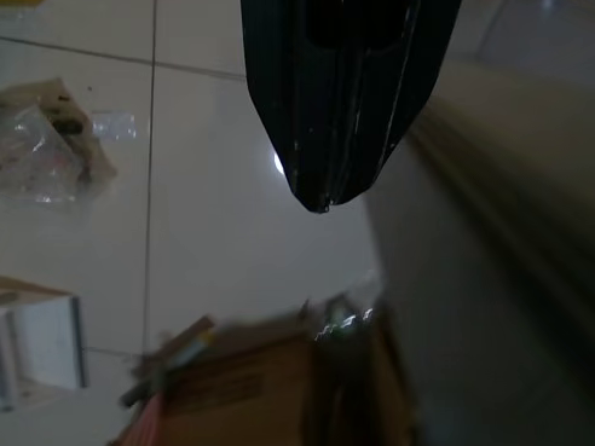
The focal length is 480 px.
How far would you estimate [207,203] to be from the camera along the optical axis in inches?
32.66

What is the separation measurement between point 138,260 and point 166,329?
0.143m

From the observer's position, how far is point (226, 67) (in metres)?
0.772

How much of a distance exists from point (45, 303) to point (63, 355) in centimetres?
11.0

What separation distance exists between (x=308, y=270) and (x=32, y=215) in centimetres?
49.1

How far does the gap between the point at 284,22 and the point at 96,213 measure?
826mm

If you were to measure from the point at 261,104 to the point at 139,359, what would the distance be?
2.990 feet

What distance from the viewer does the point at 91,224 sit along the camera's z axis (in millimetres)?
826

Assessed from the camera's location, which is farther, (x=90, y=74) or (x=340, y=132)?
(x=90, y=74)

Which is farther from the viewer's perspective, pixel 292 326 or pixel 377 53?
pixel 292 326

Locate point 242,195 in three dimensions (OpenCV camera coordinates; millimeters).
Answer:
(-95, -47, 829)

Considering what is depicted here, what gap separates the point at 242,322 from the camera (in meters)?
0.886

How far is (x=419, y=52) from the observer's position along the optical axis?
7.5 centimetres

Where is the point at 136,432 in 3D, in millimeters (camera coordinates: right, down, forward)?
(-248, 321, 707)

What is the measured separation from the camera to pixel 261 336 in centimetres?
88.8

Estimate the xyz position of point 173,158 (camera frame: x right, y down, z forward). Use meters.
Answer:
(-0.207, -0.106, 0.806)

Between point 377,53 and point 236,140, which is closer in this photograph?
point 377,53

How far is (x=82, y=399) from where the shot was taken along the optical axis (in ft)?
2.998

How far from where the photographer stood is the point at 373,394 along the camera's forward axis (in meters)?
0.813

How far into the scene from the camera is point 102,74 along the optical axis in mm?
761

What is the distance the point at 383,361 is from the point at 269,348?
197mm
